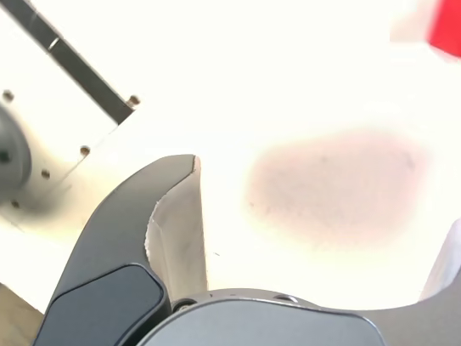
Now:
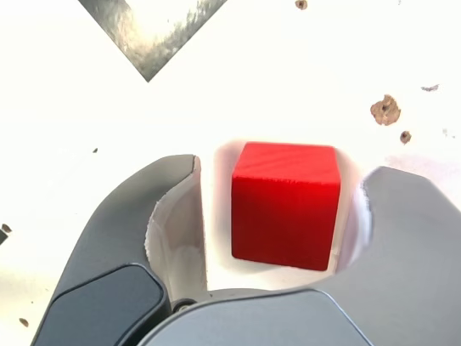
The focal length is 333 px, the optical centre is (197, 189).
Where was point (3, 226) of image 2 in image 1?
[131, 98]
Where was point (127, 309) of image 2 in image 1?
on the gripper
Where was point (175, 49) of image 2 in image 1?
out of view
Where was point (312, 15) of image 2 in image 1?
out of view
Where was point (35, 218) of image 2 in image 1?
[174, 82]
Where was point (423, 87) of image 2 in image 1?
out of view
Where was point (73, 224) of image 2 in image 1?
[220, 83]
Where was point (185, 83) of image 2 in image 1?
out of view
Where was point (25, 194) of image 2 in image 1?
[168, 52]
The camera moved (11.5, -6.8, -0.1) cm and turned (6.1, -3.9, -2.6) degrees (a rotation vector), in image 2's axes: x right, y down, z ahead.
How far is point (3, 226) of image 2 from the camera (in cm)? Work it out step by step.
Same point in image 1: (131, 98)
Lens distortion: small
With the camera's turn undone = (131, 98) rotated by (-6.1, 3.9, 2.6) degrees = (159, 134)
Parallax in x = 159 − 3 = 156 px
Pixels from centre = 159 − 197 = -38 px
Depth = (focal length × move right − pixels from centre × move ahead) ÷ parallax = (333 × 11.5 − (-38) × (-0.1)) ÷ 156 = (3829.5 − 3.8) ÷ 156 = 3825.7 ÷ 156 = 24.5 cm
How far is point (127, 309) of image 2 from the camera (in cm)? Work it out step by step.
Same point in image 1: it moves with the camera, so can't triangulate
Depth by eye ≈ 6.5 cm
